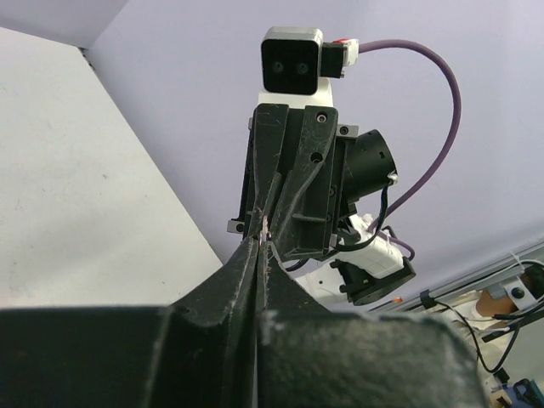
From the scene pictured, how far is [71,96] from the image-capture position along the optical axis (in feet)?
2.45

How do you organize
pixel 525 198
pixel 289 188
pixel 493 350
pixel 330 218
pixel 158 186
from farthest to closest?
pixel 158 186
pixel 525 198
pixel 493 350
pixel 330 218
pixel 289 188

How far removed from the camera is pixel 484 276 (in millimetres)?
701

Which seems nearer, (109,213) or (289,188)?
(289,188)

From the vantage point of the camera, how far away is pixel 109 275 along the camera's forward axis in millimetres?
591

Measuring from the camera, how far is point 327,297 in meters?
0.58

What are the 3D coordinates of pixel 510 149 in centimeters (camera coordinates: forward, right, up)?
(65.5, 47.6, 11.6)

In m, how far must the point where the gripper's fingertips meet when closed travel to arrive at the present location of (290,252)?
0.04

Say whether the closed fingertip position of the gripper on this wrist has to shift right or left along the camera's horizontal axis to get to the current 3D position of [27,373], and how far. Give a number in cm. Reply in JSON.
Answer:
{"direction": "left", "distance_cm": 1.8}

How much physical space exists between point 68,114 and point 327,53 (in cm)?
67.8

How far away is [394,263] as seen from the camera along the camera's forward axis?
1.641 ft

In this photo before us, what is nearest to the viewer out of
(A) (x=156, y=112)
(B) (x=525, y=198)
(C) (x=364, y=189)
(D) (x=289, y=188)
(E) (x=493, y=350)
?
(D) (x=289, y=188)

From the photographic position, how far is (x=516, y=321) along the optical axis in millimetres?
573

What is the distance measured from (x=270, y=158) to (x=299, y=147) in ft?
0.07

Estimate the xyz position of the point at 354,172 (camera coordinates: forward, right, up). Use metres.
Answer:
(0.311, 0.079, 0.033)

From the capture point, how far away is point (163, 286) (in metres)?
0.68

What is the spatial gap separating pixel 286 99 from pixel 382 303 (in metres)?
0.68

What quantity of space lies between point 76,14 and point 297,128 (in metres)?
0.89

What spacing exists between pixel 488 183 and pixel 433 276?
23.5 centimetres

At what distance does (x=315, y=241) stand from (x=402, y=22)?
649 mm

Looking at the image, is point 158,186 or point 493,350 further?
point 158,186

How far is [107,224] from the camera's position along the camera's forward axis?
0.64 meters

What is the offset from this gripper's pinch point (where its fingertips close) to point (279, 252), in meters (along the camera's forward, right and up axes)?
(0.009, 0.009, -0.004)

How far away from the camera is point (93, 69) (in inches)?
37.31

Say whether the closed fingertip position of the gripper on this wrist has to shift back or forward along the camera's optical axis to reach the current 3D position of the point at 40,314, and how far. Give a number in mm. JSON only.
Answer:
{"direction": "back", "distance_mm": 115}

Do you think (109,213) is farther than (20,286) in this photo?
Yes

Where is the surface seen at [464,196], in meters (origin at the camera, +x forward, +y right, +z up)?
(0.701, 0.411, 0.023)
